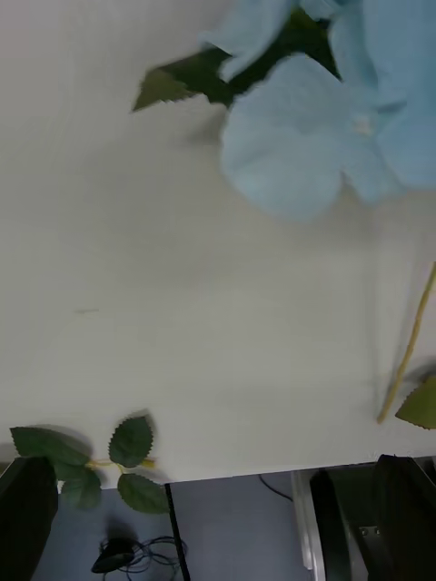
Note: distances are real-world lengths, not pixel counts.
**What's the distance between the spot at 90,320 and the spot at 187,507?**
60.8 inches

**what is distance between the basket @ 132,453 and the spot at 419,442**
I can't tell, because I don't see any basket.

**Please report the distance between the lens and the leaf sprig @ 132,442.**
9.6 inches

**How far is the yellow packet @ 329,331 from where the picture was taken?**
I can't tell, because I don't see any yellow packet.

